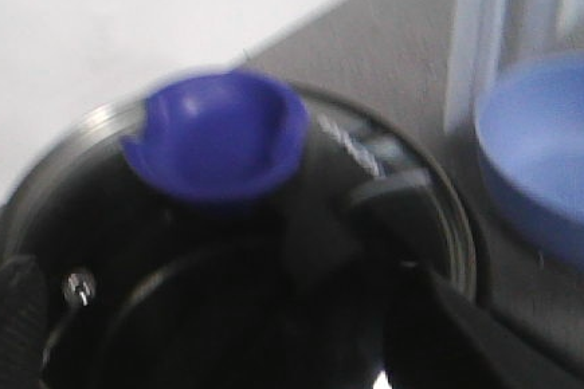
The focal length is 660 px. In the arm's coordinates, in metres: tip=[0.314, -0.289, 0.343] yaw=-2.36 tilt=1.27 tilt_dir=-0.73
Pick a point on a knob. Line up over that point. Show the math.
Knob: at (215, 138)
Where the gripper would land: below the picture
Gap right in the picture ≈ -0.009 m
Gap up in the picture ≈ 0.096 m
Picture right, in the arm's axes = (cos(yaw), sin(yaw)) = (cos(-2.36), sin(-2.36)) = (-0.710, -0.704)
Picture up, in the arm's axes = (-sin(yaw), cos(yaw)) = (0.704, -0.710)
Move = gap right × picture right + gap up × picture up = -0.009 × (-0.710, -0.704) + 0.096 × (0.704, -0.710) = (0.074, -0.062) m
New position = tip + move = (0.314, -0.289) + (0.074, -0.062) = (0.388, -0.351) m
Length of the move = √(0.074² + (-0.062)²) = 0.097 m
Lined up before the move (within 0.02 m)? 0.097 ≥ 0.02, so no
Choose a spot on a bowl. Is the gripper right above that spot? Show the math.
Bowl: at (564, 160)
Where the gripper would land: below the picture
Gap right in the picture ≈ 0.191 m
Gap up in the picture ≈ 0.250 m
Picture right, in the arm's axes = (cos(yaw), sin(yaw)) = (cos(-2.36), sin(-2.36)) = (-0.710, -0.704)
Picture up, in the arm's axes = (-sin(yaw), cos(yaw)) = (0.704, -0.710)
Move = gap right × picture right + gap up × picture up = 0.191 × (-0.710, -0.704) + 0.250 × (0.704, -0.710) = (0.040, -0.312) m
New position = tip + move = (0.314, -0.289) + (0.040, -0.312) = (0.354, -0.601) m
Length of the move = √(0.040² + (-0.312)²) = 0.315 m
Lined up (within 0.02 m)? 0.315 ≥ 0.02, so no
